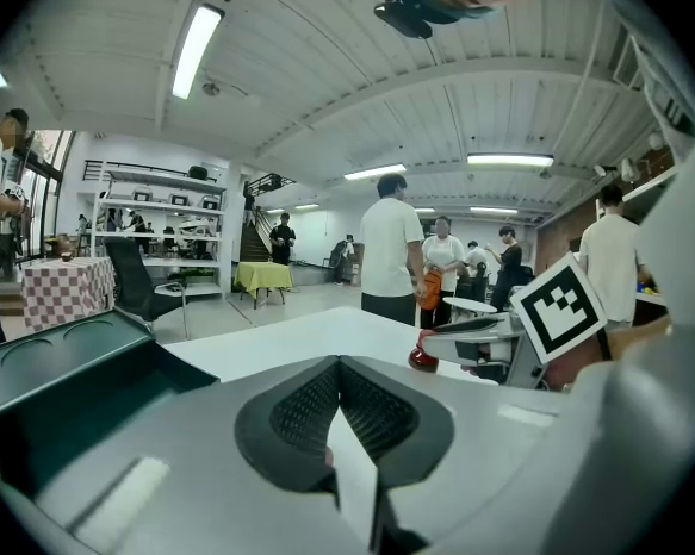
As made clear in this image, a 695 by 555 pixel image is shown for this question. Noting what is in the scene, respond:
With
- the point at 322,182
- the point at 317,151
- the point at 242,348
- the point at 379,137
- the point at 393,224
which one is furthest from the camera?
the point at 322,182

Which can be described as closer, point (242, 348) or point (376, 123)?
point (242, 348)

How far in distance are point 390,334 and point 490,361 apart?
1.135ft

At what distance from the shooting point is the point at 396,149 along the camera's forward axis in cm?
271.7

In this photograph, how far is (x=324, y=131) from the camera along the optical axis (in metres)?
2.385

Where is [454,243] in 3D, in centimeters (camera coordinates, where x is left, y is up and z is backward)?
(-114.4, 35.8, -174.9)

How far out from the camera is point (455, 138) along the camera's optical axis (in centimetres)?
210.2

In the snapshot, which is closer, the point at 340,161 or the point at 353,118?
the point at 353,118

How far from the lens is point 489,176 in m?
2.909

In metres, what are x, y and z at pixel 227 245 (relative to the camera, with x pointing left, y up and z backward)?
(2.163, 0.562, -2.854)

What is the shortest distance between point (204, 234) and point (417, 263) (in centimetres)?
290.8

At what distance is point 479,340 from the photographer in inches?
6.03

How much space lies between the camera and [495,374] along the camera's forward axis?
156 millimetres

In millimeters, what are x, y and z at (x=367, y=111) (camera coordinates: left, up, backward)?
(-280, 2204, -1867)

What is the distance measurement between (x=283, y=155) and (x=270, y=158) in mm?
345

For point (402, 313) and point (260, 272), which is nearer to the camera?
point (402, 313)

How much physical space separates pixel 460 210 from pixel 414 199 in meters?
1.394

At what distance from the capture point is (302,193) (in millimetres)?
5030

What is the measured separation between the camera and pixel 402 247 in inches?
46.65

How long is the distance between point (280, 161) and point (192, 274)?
9.699 feet

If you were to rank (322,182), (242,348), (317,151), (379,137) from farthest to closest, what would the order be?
(322,182) → (317,151) → (379,137) → (242,348)

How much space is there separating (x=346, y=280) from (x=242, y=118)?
437.5 cm

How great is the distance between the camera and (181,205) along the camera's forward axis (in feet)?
6.506
